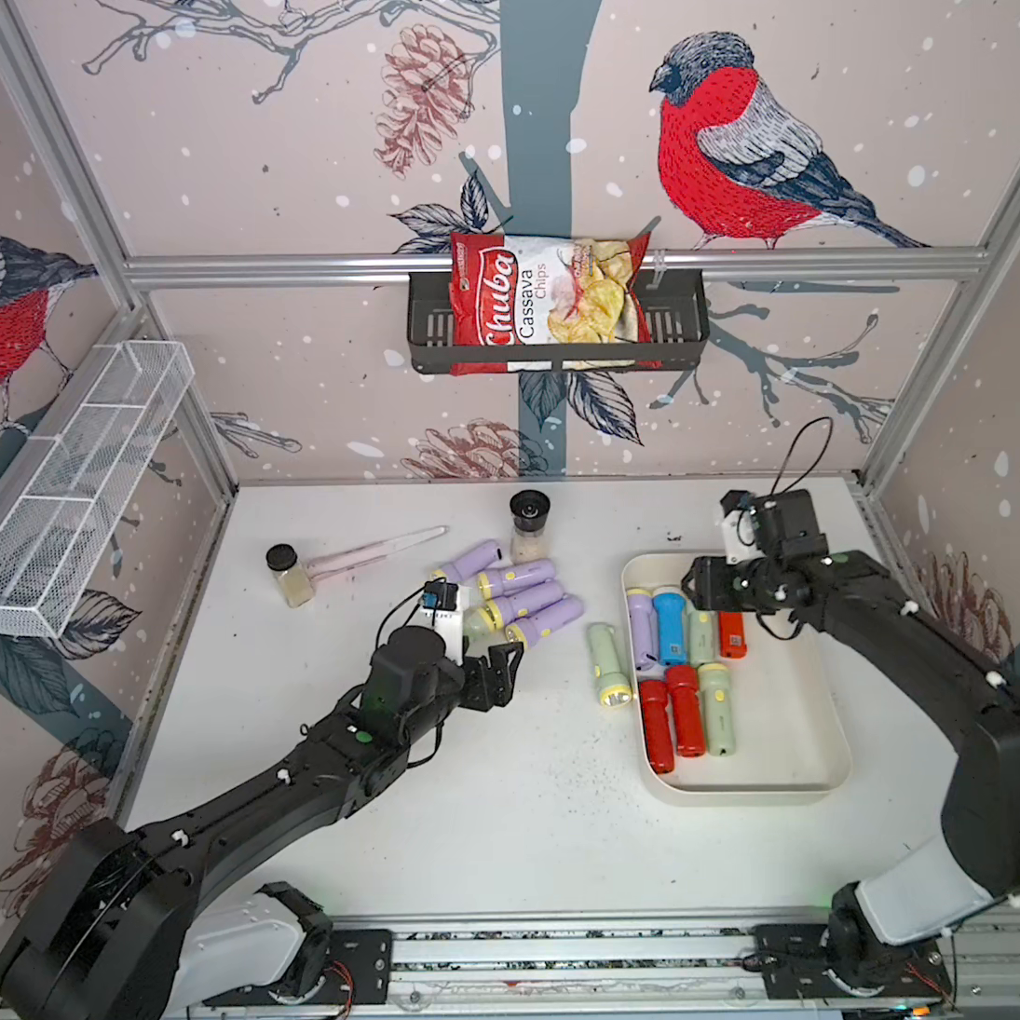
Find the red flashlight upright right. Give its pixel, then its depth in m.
(654, 696), 0.918 m
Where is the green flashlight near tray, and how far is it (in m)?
(610, 662), 0.965 m
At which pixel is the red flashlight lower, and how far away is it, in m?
(684, 679), 0.944 m
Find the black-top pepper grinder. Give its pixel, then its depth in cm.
(529, 508), 103.8 cm
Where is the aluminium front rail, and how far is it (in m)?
(667, 965), 0.760 m
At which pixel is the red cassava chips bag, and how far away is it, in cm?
(505, 289), 88.6 cm
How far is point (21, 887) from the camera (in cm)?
76.8
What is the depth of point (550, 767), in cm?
89.7
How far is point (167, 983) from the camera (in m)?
0.434
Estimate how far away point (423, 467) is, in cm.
126.0
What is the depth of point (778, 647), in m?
1.006
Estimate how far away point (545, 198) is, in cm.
91.8
